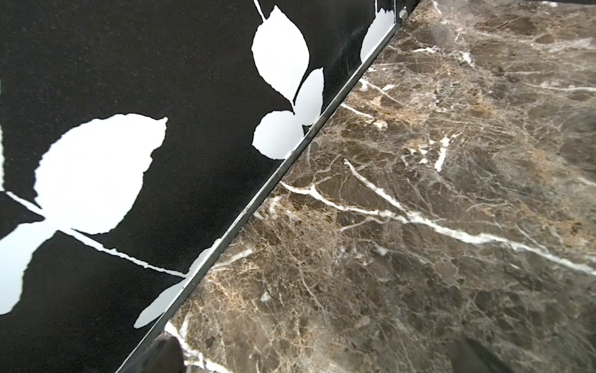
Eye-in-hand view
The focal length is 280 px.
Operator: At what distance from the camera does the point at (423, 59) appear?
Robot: approx. 33.5 centimetres
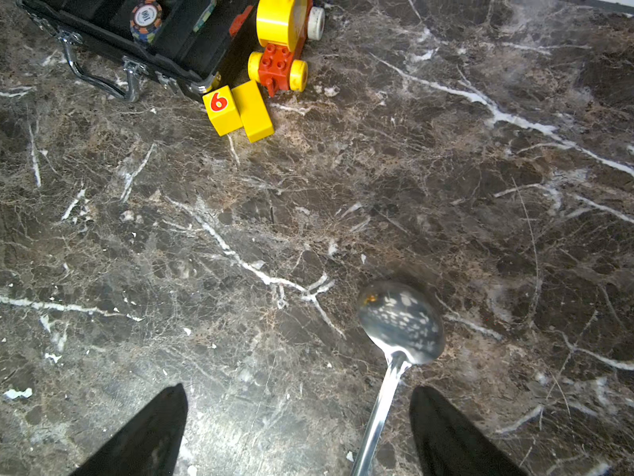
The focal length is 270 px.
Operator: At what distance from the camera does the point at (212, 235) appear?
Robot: approx. 26.7 centimetres
